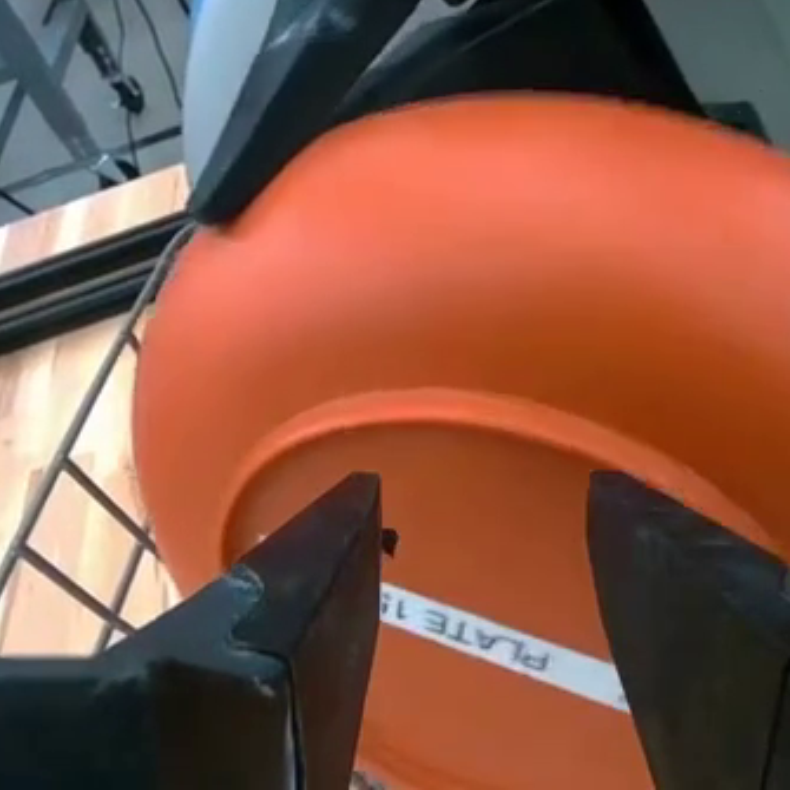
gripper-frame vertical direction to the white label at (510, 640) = down
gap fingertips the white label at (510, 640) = 1.7 in
